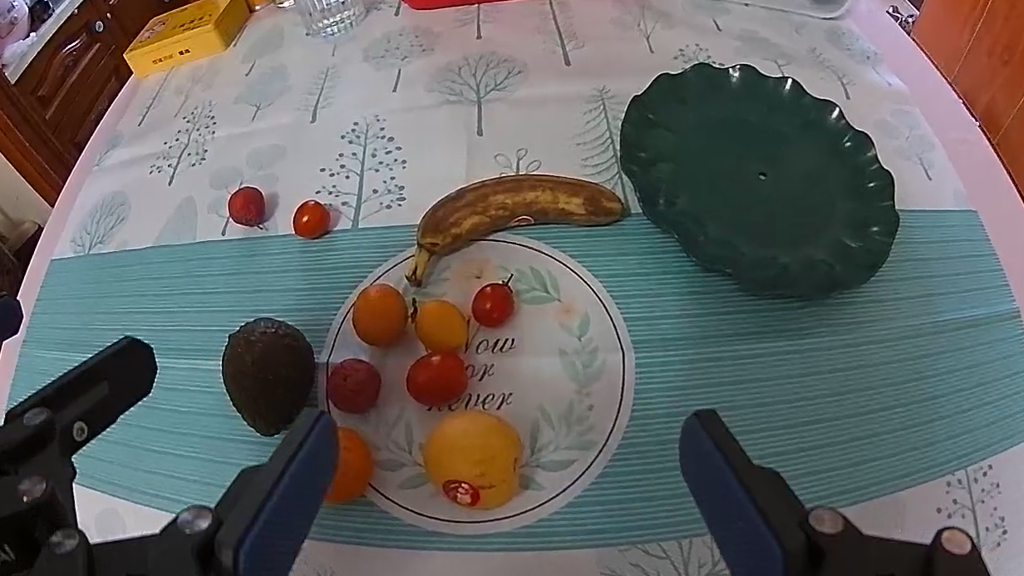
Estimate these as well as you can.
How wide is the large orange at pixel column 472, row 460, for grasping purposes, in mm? 54 mm
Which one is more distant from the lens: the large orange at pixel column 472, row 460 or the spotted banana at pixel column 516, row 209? The spotted banana
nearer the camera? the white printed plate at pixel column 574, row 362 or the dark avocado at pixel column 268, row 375 The dark avocado
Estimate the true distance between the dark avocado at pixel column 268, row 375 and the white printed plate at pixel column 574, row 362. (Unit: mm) 187 mm
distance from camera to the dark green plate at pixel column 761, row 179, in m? 0.367 m
